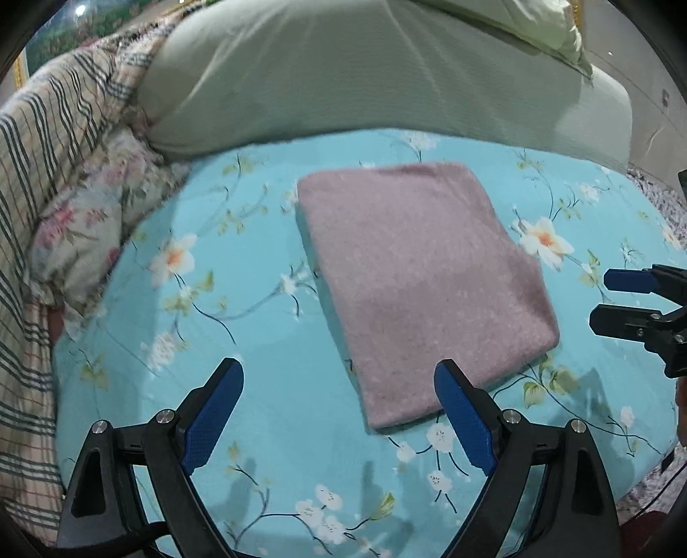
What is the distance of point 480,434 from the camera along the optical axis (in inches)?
2.62

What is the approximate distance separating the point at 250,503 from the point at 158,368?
18.6cm

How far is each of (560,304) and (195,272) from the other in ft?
1.620

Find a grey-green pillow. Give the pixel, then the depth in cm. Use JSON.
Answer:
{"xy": [365, 72], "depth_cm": 36.1}

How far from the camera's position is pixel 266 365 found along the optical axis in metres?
0.253

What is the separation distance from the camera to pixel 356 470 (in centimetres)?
18.6

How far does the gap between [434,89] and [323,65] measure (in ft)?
0.700

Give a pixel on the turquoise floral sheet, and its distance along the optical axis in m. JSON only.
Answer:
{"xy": [241, 274], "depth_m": 0.322}

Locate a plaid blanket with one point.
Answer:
(56,142)

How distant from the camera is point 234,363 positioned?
10.7 cm

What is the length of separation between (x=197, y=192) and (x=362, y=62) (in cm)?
38.8

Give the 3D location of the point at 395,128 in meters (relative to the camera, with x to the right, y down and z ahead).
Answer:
(0.111, -0.313, 0.444)

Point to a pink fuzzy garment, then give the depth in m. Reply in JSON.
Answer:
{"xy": [421, 283], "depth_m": 0.244}

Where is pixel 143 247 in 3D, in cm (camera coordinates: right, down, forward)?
(-35.2, -7.4, 38.0)

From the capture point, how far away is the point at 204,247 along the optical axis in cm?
35.5

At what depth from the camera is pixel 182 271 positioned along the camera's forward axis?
13.24 inches

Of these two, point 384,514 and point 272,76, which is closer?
point 384,514

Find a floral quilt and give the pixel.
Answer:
[89, 223]

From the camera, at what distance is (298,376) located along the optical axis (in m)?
0.244

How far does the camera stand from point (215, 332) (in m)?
0.278

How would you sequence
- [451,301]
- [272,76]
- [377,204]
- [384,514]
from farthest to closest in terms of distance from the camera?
1. [272,76]
2. [377,204]
3. [451,301]
4. [384,514]
